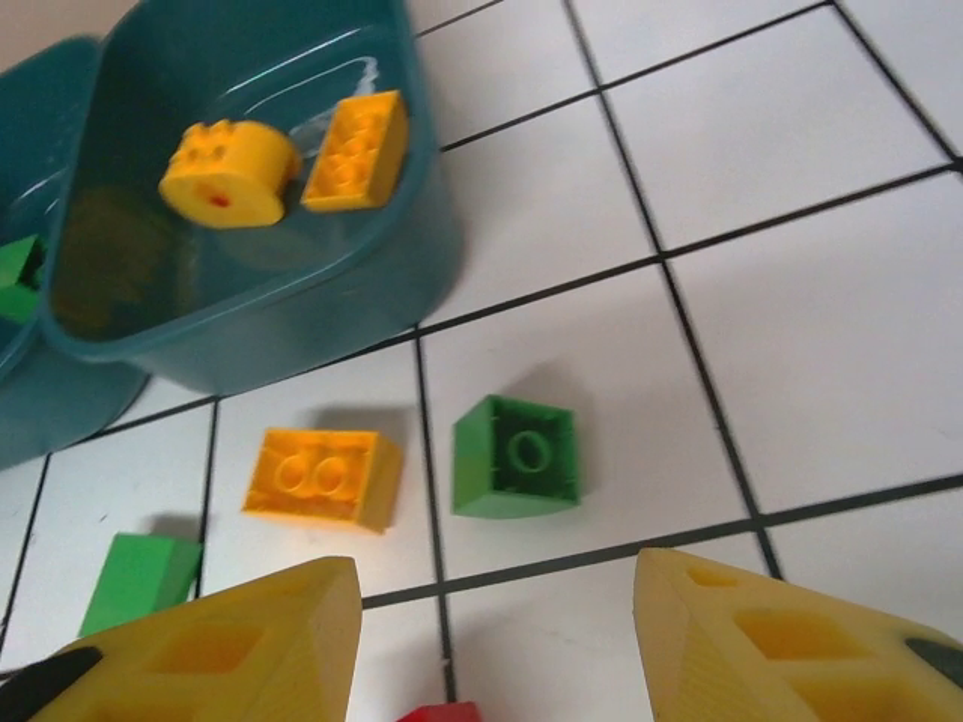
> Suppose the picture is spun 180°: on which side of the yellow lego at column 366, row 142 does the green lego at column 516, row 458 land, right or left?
left
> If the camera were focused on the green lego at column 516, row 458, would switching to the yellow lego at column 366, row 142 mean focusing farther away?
yes
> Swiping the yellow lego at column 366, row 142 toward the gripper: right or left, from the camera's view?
right
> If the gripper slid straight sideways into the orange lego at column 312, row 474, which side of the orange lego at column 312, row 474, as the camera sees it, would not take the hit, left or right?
left
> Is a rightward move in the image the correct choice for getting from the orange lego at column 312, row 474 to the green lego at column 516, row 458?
yes
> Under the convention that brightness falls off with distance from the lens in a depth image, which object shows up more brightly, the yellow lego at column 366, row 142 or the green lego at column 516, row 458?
the green lego
